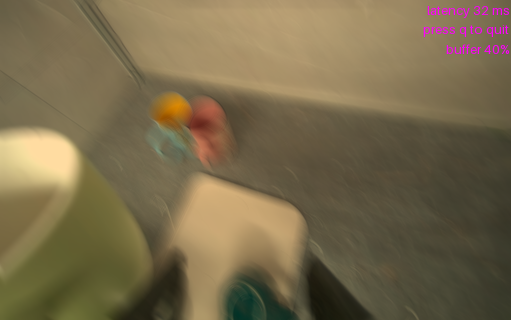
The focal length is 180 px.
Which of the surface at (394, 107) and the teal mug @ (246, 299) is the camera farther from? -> The surface at (394, 107) lies farther out.
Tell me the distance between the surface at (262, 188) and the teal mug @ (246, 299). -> The distance is about 21.5 centimeters.
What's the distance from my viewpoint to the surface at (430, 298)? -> The camera is 29.2 centimeters from the surface at (430, 298).
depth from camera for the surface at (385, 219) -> 35.0 centimeters from the camera.
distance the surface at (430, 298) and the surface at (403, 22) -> The distance is about 44.7 centimeters.
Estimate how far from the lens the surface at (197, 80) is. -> Estimated at 63.9 centimeters.
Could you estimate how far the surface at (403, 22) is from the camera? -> 32.9 centimeters from the camera.
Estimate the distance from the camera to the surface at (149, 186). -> Roughly 46.5 centimeters.
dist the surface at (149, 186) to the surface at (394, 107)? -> Roughly 66.3 centimeters.
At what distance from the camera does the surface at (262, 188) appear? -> The surface at (262, 188) sits about 41.6 centimeters away.
